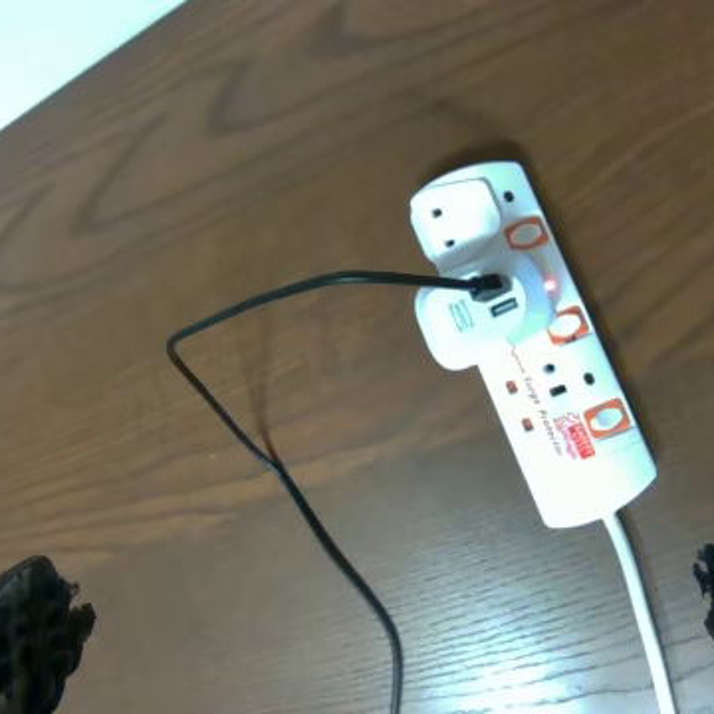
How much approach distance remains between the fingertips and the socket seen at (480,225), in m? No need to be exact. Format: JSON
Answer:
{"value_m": 0.28}
